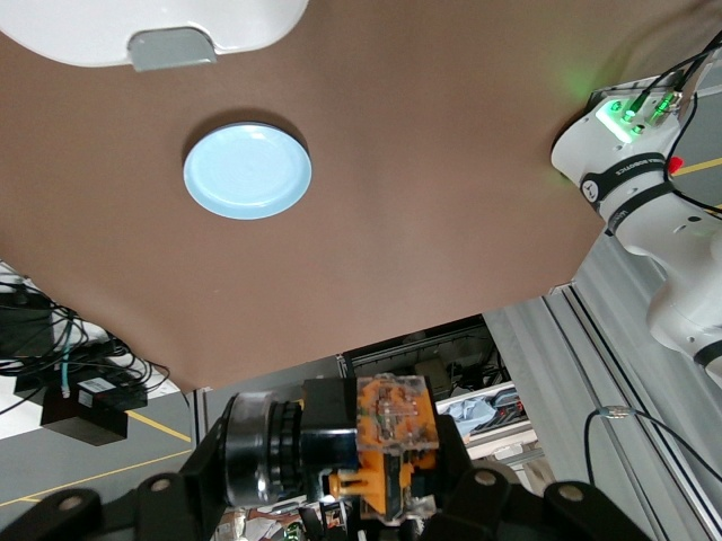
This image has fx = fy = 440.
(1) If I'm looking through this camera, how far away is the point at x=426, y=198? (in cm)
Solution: roughly 82.7 cm
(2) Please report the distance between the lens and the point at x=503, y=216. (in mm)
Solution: roughly 944 mm
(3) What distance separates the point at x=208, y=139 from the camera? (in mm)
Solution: roughly 590 mm
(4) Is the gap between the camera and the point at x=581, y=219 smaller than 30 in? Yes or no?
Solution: no
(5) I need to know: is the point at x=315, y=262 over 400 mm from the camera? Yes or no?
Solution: yes
